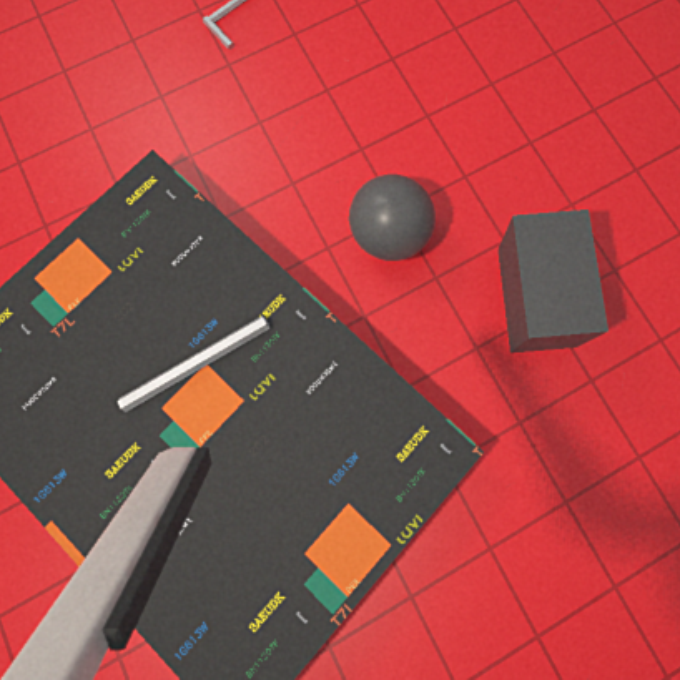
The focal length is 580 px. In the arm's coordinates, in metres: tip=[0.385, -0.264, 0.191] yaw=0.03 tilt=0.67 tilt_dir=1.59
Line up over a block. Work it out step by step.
Block: at (551, 281)
Spot straight below the gripper: (446, 435)
Gap right in the image ≈ 0.045 m
Gap up in the image ≈ 0.064 m
Image right, in the arm's axes = (cos(yaw), sin(yaw)) = (cos(0.03), sin(0.03)) = (1.000, 0.030)
Image up, in the arm's axes = (-sin(yaw), cos(yaw)) = (-0.030, 1.000)
Move = gap right * image right + gap up * image up = 0.045 * (1.000, 0.030) + 0.064 * (-0.030, 1.000) = (0.043, 0.065) m
Goal = tip + move = (0.385, -0.264) + (0.043, 0.065) = (0.428, -0.199) m
Length of the move = sqrt(0.043^2 + 0.065^2) = 0.078 m
Lined up already (within 0.02 m)? 0.078 >= 0.02, so no
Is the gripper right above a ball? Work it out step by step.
Ball: at (391, 216)
Spot straight below the gripper: (446, 435)
Gap right in the image ≈ -0.023 m
Gap up in the image ≈ 0.097 m
Image right, in the arm's axes = (cos(yaw), sin(yaw)) = (cos(0.03), sin(0.03)) = (1.000, 0.030)
Image up, in the arm's axes = (-sin(yaw), cos(yaw)) = (-0.030, 1.000)
Move = gap right * image right + gap up * image up = -0.023 * (1.000, 0.030) + 0.097 * (-0.030, 1.000) = (-0.026, 0.096) m
Goal = tip + move = (0.385, -0.264) + (-0.026, 0.096) = (0.359, -0.168) m
Length of the move = sqrt((-0.026)^2 + 0.096^2) = 0.099 m
Lined up (within 0.02 m)? 0.099 >= 0.02, so no
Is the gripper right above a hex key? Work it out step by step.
Hex key: at (240, 0)
Spot straight below the gripper: (446, 435)
Gap right in the image ≈ -0.114 m
Gap up in the image ≈ 0.247 m
Image right, in the arm's axes = (cos(yaw), sin(yaw)) = (cos(0.03), sin(0.03)) = (1.000, 0.030)
Image up, in the arm's axes = (-sin(yaw), cos(yaw)) = (-0.030, 1.000)
Move = gap right * image right + gap up * image up = -0.114 * (1.000, 0.030) + 0.247 * (-0.030, 1.000) = (-0.121, 0.244) m
Goal = tip + move = (0.385, -0.264) + (-0.121, 0.244) = (0.264, -0.020) m
Length of the move = sqrt((-0.121)^2 + 0.244^2) = 0.272 m
Lined up (within 0.02 m)? 0.272 >= 0.02, so no
